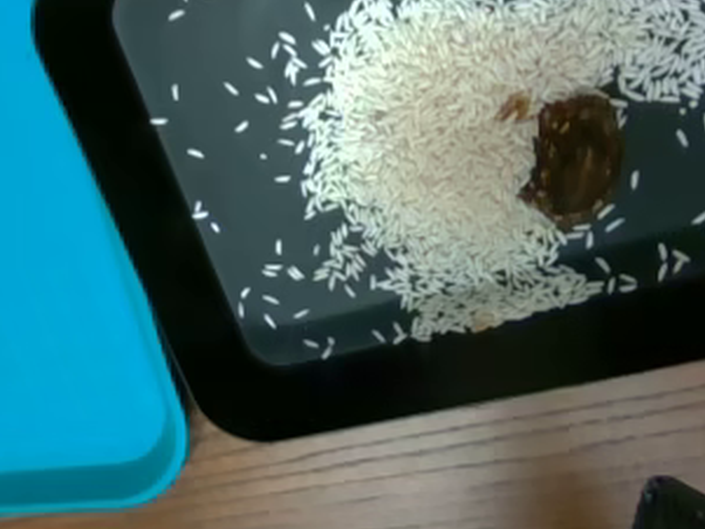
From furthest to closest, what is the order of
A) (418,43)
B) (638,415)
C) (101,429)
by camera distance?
(101,429) → (638,415) → (418,43)

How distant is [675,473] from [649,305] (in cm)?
7.9

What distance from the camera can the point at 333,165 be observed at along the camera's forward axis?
28.5cm

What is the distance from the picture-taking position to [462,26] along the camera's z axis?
0.258m

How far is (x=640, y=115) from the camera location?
26.4 centimetres

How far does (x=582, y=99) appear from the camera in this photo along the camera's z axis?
26.2cm

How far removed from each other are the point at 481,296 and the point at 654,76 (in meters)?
0.097

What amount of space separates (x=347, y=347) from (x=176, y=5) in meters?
0.149

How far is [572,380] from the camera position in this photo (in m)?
0.264

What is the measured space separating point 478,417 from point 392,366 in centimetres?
4.6

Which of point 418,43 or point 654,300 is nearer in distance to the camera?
point 418,43

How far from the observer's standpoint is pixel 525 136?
0.264 metres

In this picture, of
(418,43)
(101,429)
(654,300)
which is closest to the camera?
(418,43)

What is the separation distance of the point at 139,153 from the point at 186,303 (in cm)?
6.1

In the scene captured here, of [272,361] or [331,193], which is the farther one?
[272,361]

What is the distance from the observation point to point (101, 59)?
269mm

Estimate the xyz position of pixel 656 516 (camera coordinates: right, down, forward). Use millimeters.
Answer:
(35, 30, 95)

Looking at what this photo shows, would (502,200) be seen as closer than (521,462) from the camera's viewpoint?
Yes

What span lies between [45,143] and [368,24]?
138 millimetres

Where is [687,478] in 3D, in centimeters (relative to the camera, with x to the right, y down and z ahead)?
(13.1, 8.5, 32.0)

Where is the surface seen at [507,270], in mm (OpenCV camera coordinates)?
(56, 2, 291)

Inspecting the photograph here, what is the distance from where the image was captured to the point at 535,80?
25.9cm

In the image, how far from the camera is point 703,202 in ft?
0.896
